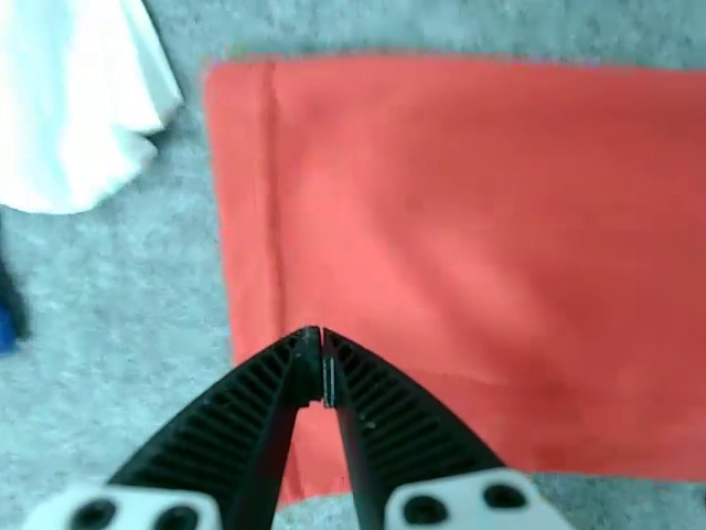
[INFO] the red shirt near [463, 221] camera range: 0.165 metres.
[INFO] straight-line distance the white shirt near [77, 99] to the red shirt near [463, 221]: 0.127 metres.
[INFO] the white shirt near [77, 99] camera range: 0.155 metres.
[INFO] camera range to the spot at [683, 137]: 0.152 metres.
